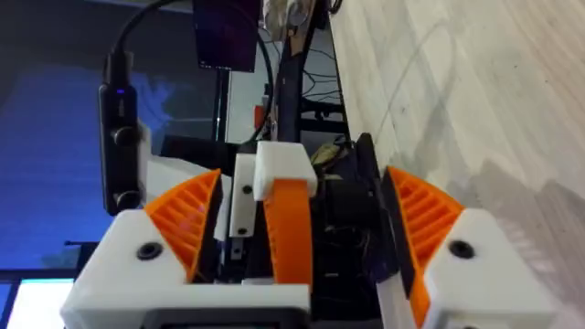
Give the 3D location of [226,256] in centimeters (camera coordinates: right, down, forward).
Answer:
(-6.4, 8.7, 30.2)

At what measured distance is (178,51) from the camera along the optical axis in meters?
2.646

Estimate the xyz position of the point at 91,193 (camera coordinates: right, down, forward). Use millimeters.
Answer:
(-1265, 208, 2064)

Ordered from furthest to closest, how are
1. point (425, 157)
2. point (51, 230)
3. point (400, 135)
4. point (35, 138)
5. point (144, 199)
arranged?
1. point (35, 138)
2. point (51, 230)
3. point (400, 135)
4. point (425, 157)
5. point (144, 199)

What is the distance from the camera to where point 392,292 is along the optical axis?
0.399m

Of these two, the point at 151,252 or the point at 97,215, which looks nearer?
the point at 151,252

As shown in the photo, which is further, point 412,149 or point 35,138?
point 35,138

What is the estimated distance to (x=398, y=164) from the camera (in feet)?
1.316

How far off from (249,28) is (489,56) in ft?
5.694

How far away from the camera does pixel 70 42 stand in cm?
239.9

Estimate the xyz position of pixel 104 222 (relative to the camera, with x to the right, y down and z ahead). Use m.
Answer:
(-1.160, 0.380, 2.018)

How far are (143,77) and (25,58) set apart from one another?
2.438 feet

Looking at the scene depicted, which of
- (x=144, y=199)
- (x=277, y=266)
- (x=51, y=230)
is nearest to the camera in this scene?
(x=277, y=266)

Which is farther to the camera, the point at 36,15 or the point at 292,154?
the point at 36,15

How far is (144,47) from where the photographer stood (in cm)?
260.1

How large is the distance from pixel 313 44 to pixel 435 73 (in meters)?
2.081

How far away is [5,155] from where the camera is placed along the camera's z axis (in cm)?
203.5

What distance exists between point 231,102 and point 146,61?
29.82 inches

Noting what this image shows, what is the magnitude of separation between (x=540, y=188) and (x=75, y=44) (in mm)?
2925

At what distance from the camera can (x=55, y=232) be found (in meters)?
1.941

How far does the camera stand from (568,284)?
197 mm

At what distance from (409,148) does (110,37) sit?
2740 mm

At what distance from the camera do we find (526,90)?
234 mm
